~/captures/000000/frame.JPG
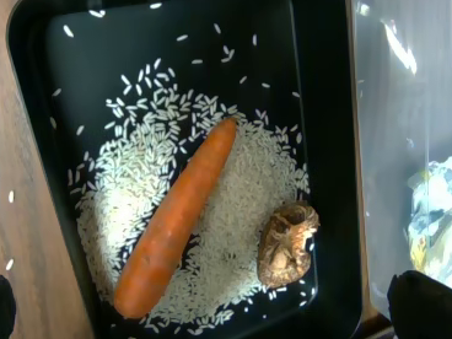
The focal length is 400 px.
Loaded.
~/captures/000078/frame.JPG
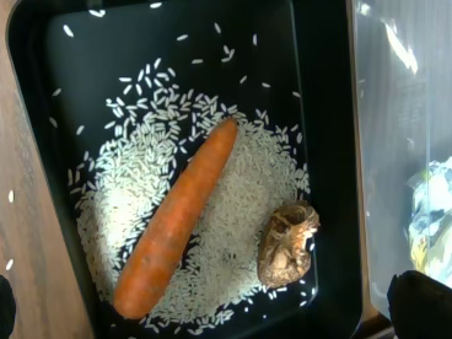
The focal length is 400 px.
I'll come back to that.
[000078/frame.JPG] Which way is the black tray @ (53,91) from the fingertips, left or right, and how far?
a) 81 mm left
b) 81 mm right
a)
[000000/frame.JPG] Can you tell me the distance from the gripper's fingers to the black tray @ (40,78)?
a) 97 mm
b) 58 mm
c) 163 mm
c)
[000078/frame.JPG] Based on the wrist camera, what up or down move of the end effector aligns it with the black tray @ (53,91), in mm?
7 mm up
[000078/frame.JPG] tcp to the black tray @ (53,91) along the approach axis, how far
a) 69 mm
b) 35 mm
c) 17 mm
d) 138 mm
d)
